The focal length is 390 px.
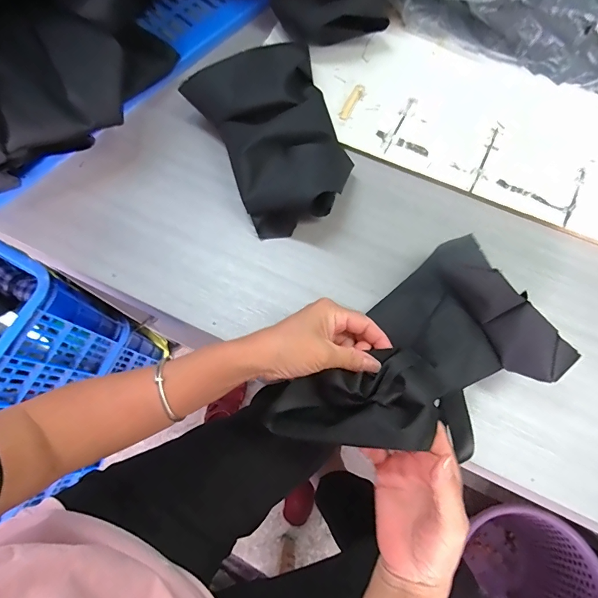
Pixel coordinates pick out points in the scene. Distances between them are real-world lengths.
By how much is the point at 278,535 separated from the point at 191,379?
841 millimetres

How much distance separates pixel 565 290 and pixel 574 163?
6.75 inches

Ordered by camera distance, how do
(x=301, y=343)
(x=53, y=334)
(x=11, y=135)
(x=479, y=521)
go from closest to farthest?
(x=301, y=343), (x=11, y=135), (x=53, y=334), (x=479, y=521)

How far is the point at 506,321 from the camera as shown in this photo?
0.36m

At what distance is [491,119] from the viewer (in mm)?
499

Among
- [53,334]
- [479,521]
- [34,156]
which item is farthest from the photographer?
[479,521]

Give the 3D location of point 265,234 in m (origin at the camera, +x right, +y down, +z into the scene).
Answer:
(-0.039, -0.076, 0.462)

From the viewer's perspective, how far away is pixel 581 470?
39.1cm

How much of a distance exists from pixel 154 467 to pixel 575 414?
1.561ft

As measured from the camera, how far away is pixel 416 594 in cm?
31.6

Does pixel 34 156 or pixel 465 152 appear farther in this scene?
pixel 465 152

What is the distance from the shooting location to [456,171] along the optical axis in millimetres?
483

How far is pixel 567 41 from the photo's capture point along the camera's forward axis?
0.49 m

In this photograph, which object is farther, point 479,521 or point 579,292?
point 479,521

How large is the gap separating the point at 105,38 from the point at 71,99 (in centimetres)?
8.3

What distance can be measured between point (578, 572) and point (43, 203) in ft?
3.66

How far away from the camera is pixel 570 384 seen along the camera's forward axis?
420 millimetres

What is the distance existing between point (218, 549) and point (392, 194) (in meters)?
0.48

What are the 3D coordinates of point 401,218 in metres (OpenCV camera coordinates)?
(0.121, -0.095, 0.464)

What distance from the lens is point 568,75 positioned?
0.51 meters

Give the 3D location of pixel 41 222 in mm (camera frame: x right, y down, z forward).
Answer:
(-310, -92, 474)

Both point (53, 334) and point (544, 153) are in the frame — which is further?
point (53, 334)

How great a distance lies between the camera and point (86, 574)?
10.62 inches
